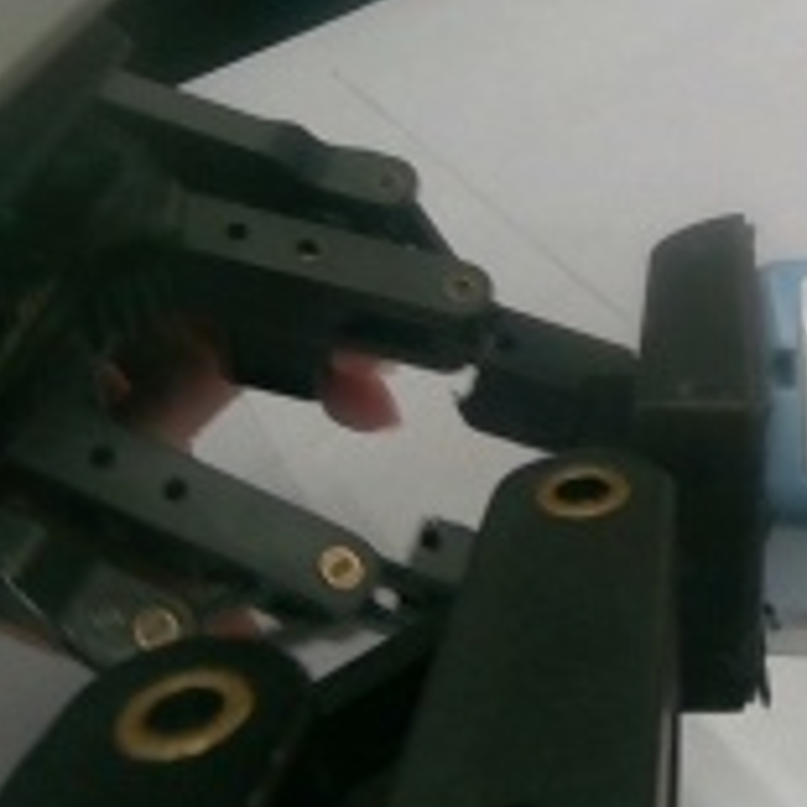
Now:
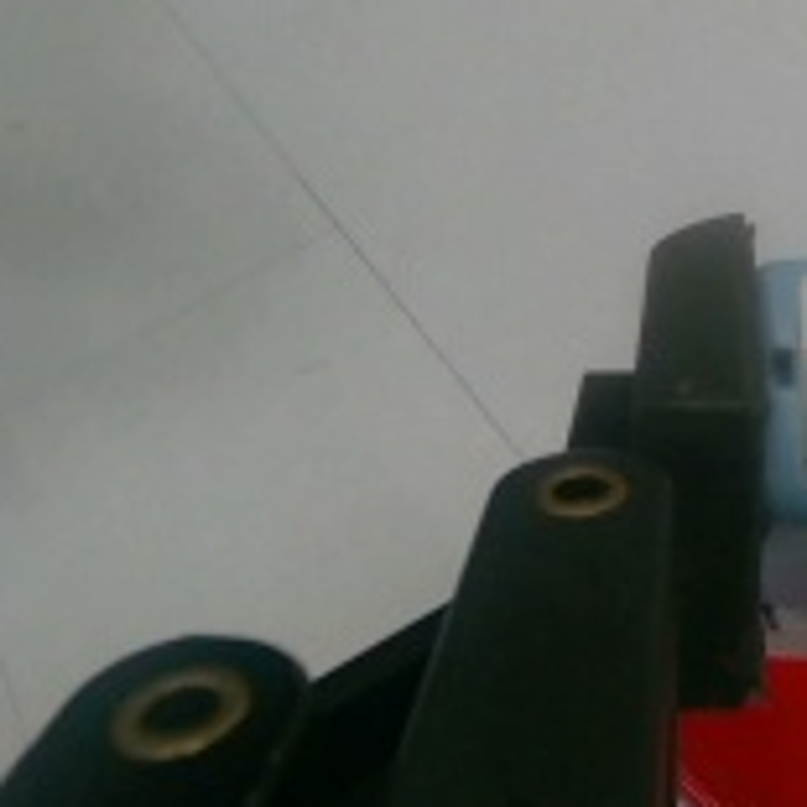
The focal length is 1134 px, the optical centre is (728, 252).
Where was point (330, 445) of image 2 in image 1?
hidden
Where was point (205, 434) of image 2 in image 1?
hidden
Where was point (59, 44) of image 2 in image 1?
hidden
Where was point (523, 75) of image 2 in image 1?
[715, 162]
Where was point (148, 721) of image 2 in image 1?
on the gripper
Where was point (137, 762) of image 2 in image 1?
on the gripper
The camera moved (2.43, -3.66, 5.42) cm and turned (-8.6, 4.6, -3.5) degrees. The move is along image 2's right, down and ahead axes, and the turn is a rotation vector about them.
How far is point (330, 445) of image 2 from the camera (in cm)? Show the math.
Same point in image 1: hidden, so can't triangulate
Estimated depth: about 22.0 cm
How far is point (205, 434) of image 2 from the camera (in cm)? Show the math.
Same point in image 1: hidden, so can't triangulate
Estimated depth: about 22.3 cm
